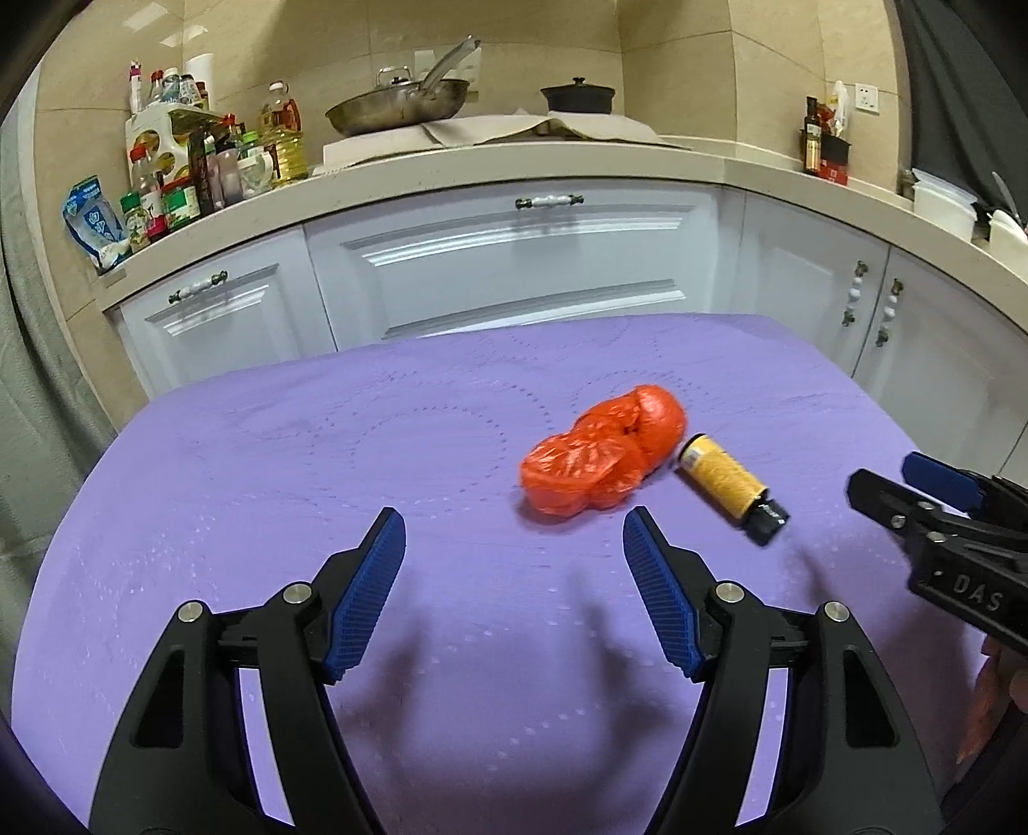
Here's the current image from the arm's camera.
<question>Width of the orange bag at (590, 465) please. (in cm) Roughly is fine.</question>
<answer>Close to 5 cm.</answer>
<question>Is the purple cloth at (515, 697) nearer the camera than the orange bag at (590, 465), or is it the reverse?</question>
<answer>The purple cloth is closest.</answer>
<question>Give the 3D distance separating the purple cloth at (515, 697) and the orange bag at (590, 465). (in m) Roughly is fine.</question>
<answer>Looks like 0.11 m.</answer>
